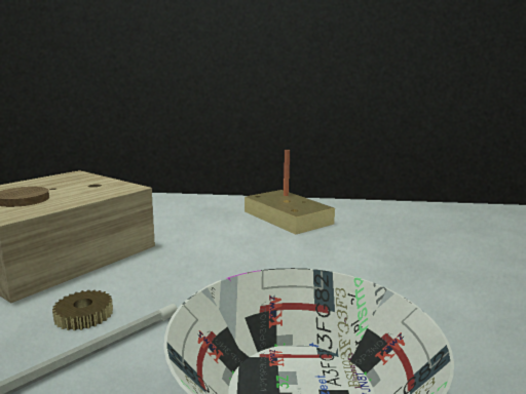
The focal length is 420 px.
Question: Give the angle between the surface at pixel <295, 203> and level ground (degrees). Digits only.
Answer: 0

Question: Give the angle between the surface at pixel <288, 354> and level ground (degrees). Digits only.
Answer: 0

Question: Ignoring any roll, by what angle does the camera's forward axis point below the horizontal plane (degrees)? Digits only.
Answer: 16

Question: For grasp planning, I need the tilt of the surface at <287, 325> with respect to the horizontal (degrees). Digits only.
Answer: 51

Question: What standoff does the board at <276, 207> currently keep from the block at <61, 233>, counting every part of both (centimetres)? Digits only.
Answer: 12.8

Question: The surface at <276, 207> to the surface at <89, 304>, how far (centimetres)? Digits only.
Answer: 22.1

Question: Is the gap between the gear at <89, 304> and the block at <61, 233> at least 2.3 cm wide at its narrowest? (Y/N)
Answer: Y

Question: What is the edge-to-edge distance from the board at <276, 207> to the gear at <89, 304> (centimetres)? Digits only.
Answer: 19.7

